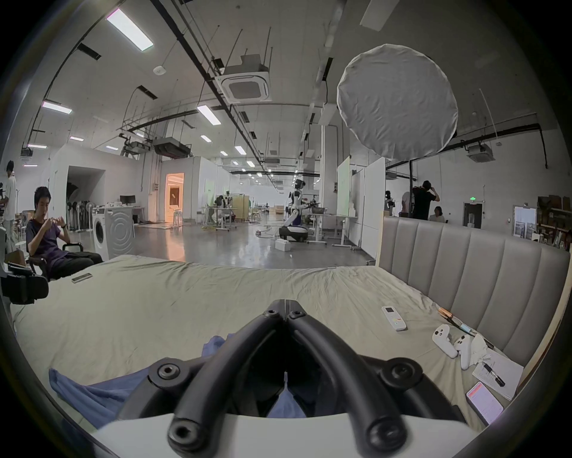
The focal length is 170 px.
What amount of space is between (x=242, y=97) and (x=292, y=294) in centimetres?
391.8

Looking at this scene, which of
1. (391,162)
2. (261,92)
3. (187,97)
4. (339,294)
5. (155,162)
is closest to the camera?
(339,294)

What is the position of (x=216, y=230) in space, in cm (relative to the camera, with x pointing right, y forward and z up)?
(-233.3, 533.3, -3.3)

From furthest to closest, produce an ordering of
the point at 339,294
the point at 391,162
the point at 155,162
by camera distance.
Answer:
the point at 391,162 → the point at 155,162 → the point at 339,294

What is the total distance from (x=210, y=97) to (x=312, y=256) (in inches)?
203.77

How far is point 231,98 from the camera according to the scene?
286.3cm

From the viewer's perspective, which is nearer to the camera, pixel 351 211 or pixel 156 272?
pixel 156 272

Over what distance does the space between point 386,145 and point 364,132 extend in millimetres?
184

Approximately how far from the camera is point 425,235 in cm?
62.3

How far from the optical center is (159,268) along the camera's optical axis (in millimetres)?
807

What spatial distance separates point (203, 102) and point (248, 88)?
2356 mm

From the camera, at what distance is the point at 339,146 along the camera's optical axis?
5.668m

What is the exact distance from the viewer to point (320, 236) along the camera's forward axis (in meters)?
4.499

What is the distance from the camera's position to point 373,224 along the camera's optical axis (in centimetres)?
279.6

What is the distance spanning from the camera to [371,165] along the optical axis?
284.9cm

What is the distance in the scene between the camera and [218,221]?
237.38 inches

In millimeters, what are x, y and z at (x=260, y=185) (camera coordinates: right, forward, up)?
(-1108, 7182, 1907)

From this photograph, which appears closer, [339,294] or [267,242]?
[339,294]

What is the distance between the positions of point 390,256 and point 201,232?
517.1 centimetres

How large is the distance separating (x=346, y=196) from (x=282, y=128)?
187.79 inches

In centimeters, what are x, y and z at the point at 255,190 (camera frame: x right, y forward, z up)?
(-132.7, 718.2, 167.0)

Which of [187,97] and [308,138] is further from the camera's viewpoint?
[308,138]

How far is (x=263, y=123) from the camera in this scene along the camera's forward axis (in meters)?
6.361
